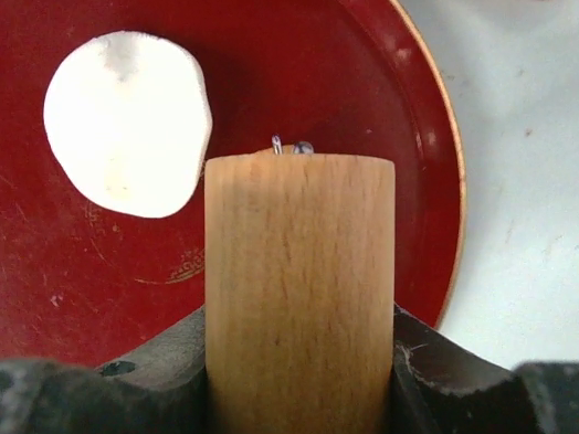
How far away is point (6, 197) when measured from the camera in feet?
0.746

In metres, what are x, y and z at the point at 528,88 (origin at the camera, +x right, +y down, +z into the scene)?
(0.135, -0.072, 0.263)

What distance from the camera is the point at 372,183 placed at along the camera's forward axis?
8.0cm

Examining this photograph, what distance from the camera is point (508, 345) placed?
0.279 metres

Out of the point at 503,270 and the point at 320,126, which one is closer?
the point at 320,126

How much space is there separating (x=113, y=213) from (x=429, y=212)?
16.3 centimetres

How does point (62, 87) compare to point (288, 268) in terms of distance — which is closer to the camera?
point (288, 268)

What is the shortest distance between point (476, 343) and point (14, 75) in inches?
11.07

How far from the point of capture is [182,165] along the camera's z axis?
224mm

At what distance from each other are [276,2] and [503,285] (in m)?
0.200

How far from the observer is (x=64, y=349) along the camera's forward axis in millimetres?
238

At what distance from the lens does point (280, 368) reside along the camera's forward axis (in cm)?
7.6

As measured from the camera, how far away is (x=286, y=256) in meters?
0.075

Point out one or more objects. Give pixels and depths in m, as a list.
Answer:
- dumpling wrapper (126, 123): 0.219 m
- short wooden rolling pin (299, 275): 0.076 m

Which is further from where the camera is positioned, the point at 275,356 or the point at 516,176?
the point at 516,176

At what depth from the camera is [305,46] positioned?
0.785 ft

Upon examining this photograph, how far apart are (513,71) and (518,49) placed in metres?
0.012

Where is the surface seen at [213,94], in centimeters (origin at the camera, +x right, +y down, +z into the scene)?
(-3.7, -6.0, 23.5)
